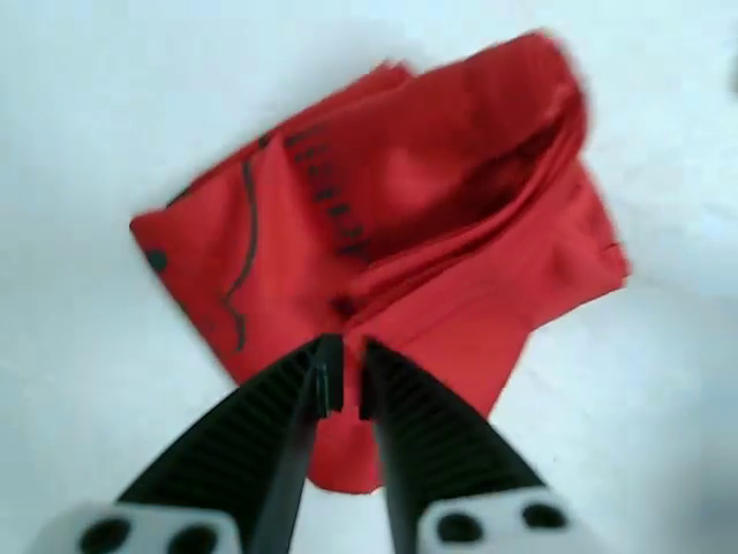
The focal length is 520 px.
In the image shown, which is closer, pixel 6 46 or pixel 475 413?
pixel 475 413

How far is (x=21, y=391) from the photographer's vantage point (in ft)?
0.776

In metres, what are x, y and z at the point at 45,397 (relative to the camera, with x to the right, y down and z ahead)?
(-0.146, 0.055, 0.236)

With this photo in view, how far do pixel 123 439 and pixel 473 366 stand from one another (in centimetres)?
16.1

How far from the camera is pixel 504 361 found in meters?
0.207

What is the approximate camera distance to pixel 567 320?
21.4 centimetres

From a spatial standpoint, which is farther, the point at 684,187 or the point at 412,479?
the point at 684,187

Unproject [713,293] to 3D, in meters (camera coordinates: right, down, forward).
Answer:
(0.137, 0.007, 0.208)

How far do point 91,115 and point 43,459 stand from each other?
0.523 feet

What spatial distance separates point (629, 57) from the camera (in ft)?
0.627

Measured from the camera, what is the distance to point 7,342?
23.1 centimetres

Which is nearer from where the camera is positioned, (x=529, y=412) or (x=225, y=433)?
(x=225, y=433)

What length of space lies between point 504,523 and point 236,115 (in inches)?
6.99

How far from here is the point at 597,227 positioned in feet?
0.623

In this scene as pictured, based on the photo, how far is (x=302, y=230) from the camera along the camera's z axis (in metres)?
0.201

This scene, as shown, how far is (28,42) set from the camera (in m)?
0.203

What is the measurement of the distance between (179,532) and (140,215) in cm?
16.2
